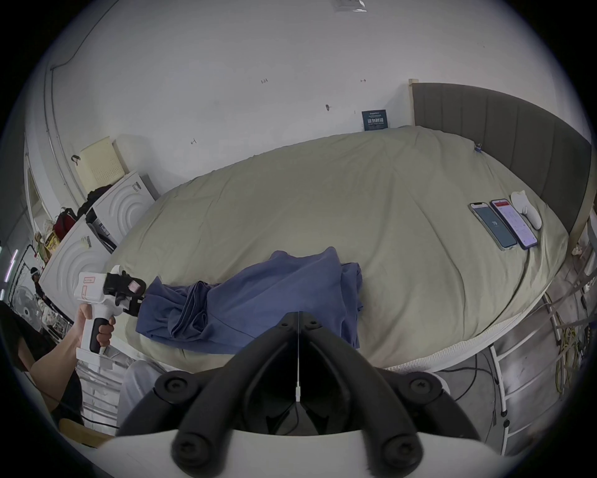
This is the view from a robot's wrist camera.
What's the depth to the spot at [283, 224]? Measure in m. Around 0.389 metres.
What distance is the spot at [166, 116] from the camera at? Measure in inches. Around 33.9 inches.
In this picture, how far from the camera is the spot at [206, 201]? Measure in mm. Around 637 millimetres.
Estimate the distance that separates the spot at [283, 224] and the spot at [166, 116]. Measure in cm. Around 138.9 centimetres.
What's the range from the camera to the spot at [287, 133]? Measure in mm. Around 1038 millimetres.
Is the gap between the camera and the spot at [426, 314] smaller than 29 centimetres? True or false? True.
